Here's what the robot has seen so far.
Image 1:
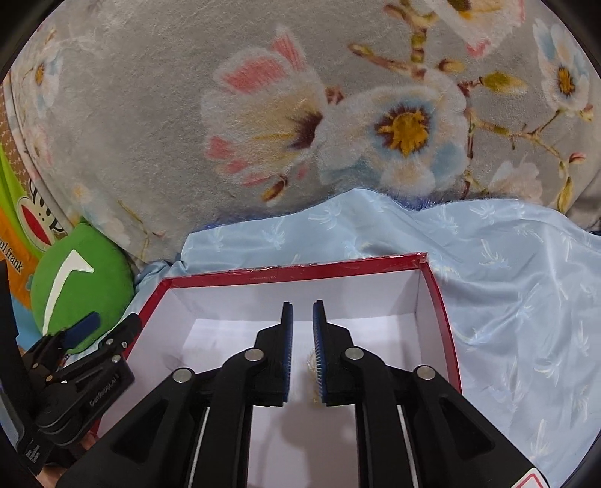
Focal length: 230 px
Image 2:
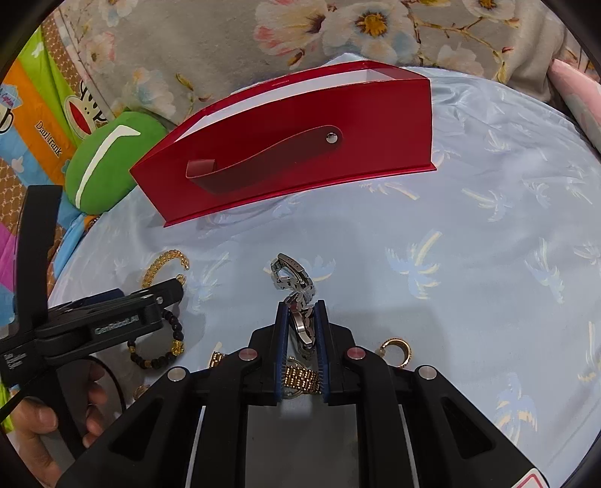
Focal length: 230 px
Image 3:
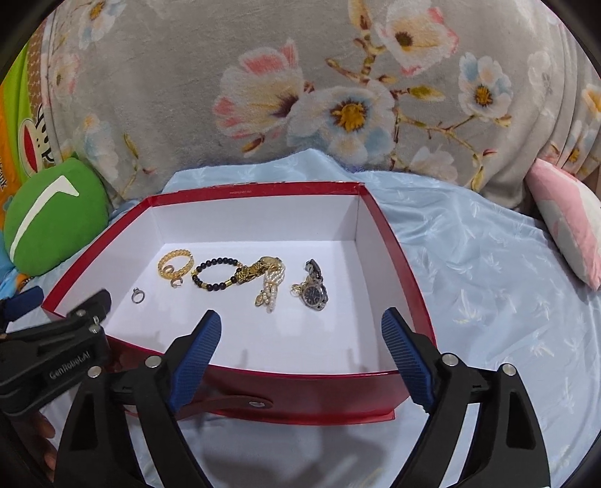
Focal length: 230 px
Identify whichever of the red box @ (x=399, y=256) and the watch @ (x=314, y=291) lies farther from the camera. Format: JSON {"result": "watch"}
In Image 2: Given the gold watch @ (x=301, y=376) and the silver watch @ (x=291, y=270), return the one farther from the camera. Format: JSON {"result": "silver watch"}
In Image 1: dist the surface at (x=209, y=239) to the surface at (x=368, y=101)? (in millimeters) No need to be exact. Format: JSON {"result_mm": 318}
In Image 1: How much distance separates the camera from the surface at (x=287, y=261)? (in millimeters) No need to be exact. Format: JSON {"result_mm": 303}
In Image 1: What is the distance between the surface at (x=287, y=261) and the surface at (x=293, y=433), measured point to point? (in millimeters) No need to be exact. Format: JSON {"result_mm": 207}
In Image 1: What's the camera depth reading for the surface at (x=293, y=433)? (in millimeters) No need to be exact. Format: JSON {"result_mm": 173}
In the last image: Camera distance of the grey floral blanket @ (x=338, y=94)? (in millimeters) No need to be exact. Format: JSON {"result_mm": 347}
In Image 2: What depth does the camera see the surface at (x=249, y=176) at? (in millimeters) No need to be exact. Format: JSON {"result_mm": 189}
